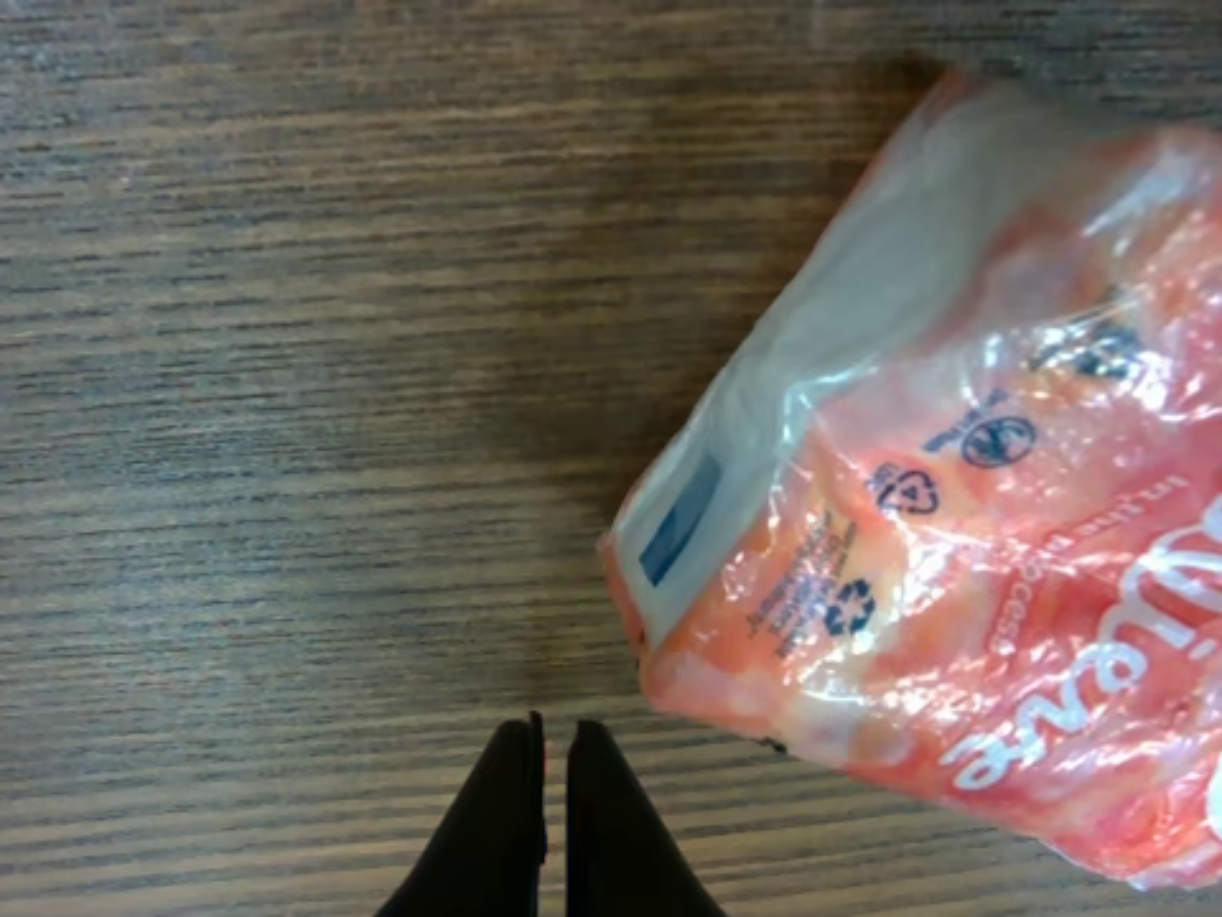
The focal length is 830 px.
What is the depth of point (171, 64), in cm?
6.3
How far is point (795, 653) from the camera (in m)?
0.061
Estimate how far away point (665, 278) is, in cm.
7.4
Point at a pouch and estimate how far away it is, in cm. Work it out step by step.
Position in the image: (1022, 485)
Opposite edges: (938, 800), (1190, 128)
Size in pixels = sqrt((1190 - 938)^2 + (800 - 128)^2) = 718 px
Physical size ≈ 5.3 cm
Depth = focal length * physical size / size in pixels = 830 * 5.3 / 718 = 6.1 cm
